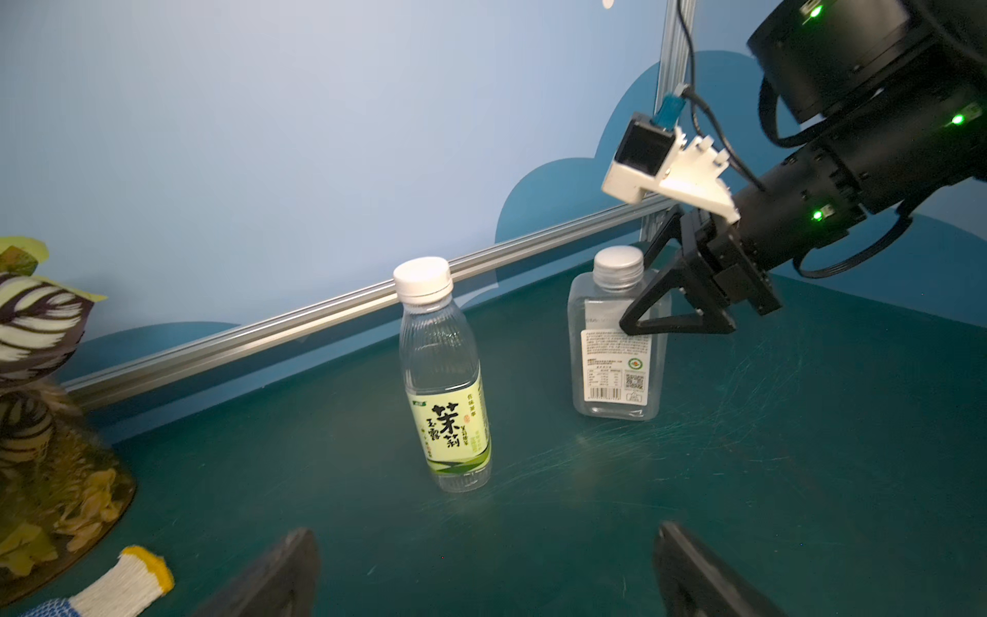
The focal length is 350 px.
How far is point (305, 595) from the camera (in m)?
0.09
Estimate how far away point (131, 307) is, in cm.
40.6
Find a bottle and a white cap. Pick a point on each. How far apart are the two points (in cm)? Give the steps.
Bottle: at (440, 361), depth ≈ 23.1 cm
White cap: at (423, 277), depth ≈ 21.2 cm
Difference in the image plane ≈ 5.0 cm
Depth difference = 23.1 - 21.2 = 1.9 cm
Distance = √(difference in the image plane² + depth difference²) = √(5.0² + 1.9²) = 5.3 cm
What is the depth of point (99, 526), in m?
0.31
